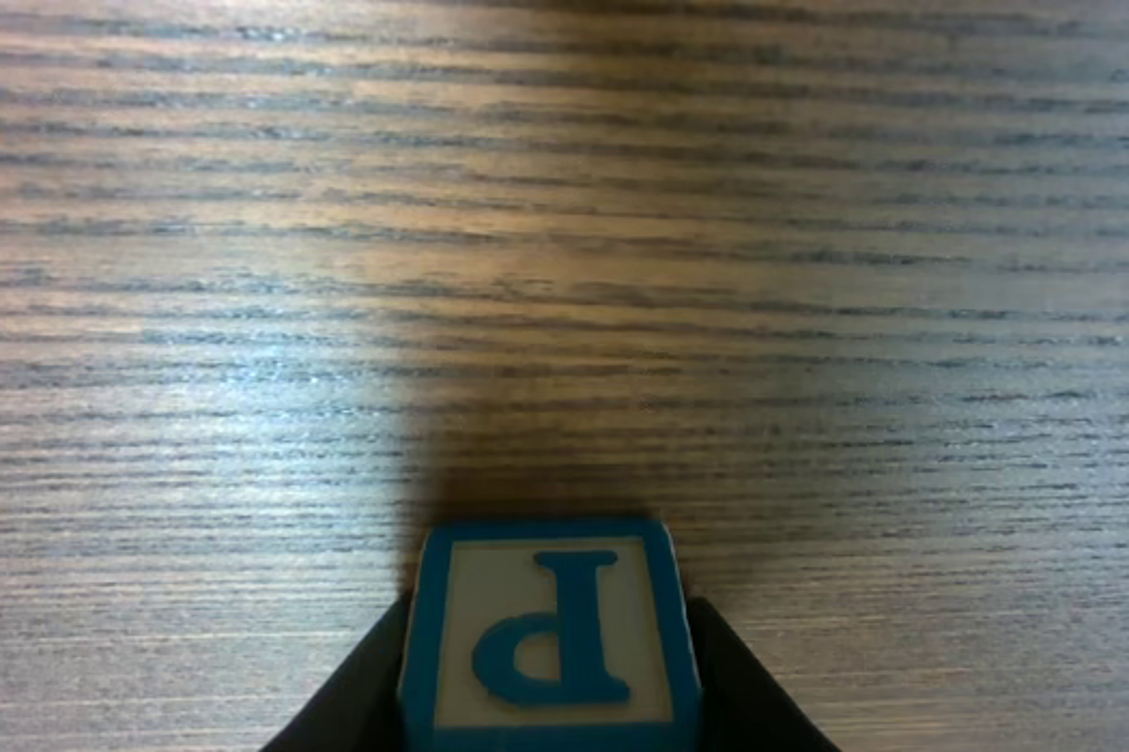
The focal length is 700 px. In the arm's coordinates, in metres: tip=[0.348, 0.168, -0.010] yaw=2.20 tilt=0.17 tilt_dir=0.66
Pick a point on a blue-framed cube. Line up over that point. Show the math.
Blue-framed cube: at (549, 664)
Spot straight below the gripper: (551, 611)
Error right in the image ≈ 0.001 m
Error up in the image ≈ 0.018 m, ignoring height (the point only appears below the landing spot because of the viewpoint)
Image right, in the arm's axes = (cos(yaw), sin(yaw)) = (cos(2.20), sin(2.20)) = (-0.589, 0.808)
Image up, in the arm's axes = (-sin(yaw), cos(yaw)) = (-0.808, -0.589)
Move = error right × image right + error up × image up = 0.001 × (-0.589, 0.808) + 0.018 × (-0.808, -0.589) = (-0.015, -0.010) m
Goal = tip + move = (0.348, 0.168) + (-0.015, -0.010) = (0.333, 0.158) m
Distance to move = √((-0.015)² + (-0.010)²) = 0.018 m
Lined up before the move (within 0.02 m)? 0.018 < 0.02, so yes
